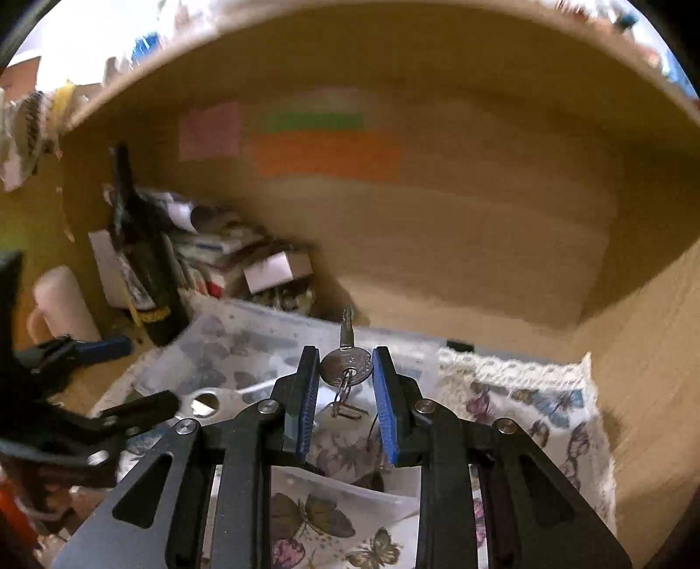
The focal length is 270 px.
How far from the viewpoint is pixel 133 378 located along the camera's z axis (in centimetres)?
26.7

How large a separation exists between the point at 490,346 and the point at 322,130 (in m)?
0.395

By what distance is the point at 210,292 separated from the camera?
0.346 metres

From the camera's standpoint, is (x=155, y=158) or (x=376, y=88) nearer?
(x=376, y=88)

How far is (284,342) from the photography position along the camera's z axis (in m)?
0.346

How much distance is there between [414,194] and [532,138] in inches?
6.75

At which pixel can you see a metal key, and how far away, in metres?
(347, 366), 0.119 metres

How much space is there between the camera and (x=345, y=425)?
24.9 cm

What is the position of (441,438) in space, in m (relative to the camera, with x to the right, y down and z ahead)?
(0.026, 0.040, 0.061)

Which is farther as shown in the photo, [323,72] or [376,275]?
[376,275]

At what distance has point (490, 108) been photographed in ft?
0.728

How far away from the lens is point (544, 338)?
0.334 metres

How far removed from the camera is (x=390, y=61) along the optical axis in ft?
0.746

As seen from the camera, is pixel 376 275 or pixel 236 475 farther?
pixel 376 275

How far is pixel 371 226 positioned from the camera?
34.9 cm

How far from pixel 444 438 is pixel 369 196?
0.312m

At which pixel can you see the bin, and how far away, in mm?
(245, 337), 346 mm

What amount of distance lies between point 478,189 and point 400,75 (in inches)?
6.51

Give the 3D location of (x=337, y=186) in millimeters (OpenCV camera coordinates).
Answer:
(-7, -136, 334)
